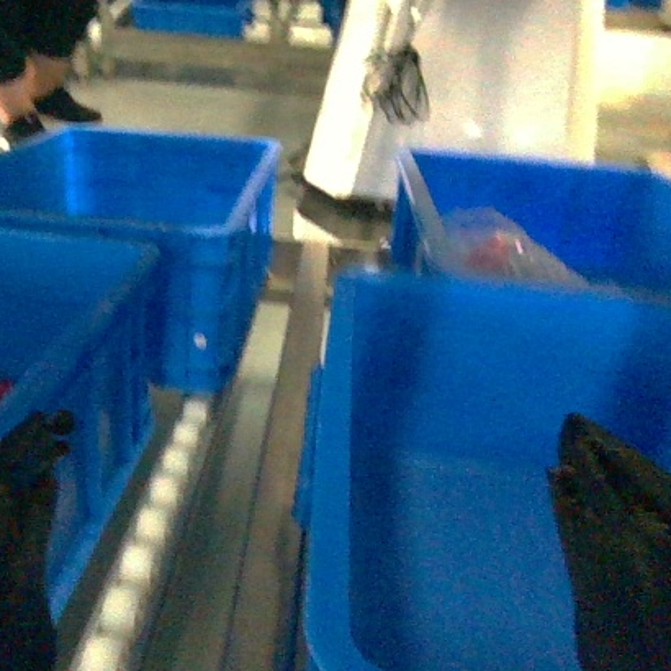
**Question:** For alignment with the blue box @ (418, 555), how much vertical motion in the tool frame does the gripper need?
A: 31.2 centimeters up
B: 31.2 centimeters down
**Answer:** B

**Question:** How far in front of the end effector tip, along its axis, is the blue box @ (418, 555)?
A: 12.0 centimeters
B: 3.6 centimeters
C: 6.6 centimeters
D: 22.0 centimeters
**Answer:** D

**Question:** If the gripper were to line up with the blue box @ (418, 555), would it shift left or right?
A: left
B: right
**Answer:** B

